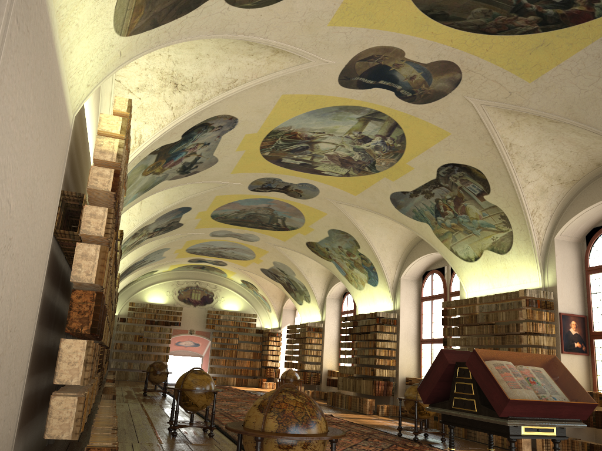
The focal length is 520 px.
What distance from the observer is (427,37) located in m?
9.35

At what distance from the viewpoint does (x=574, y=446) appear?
11891 millimetres

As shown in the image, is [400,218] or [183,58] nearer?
[183,58]

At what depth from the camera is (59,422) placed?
221 inches

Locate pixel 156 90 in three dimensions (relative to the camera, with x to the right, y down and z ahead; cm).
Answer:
(-272, -274, 982)

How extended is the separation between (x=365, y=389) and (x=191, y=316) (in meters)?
18.0

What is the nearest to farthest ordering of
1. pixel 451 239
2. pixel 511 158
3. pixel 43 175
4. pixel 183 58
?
pixel 43 175 → pixel 183 58 → pixel 511 158 → pixel 451 239

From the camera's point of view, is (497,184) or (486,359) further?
(497,184)

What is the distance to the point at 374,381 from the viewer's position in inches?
771

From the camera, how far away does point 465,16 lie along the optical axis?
8.76 meters

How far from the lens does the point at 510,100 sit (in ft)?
35.0

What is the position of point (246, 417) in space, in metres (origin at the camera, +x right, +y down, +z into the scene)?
(-0.57, 1.90, 5.44)

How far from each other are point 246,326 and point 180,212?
58.5 feet

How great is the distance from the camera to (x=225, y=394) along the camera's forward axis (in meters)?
24.4

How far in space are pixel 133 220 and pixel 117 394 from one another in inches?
311

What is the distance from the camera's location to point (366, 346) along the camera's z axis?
20649mm

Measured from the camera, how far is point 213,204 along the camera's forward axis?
19.4 m

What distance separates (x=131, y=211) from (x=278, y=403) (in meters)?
13.4

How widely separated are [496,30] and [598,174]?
5.52 m

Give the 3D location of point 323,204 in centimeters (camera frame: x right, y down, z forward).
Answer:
(82, -115, 1878)

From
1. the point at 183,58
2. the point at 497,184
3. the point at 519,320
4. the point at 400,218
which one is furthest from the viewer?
the point at 400,218

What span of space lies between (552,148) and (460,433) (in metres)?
7.71

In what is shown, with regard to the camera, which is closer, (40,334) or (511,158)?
(40,334)
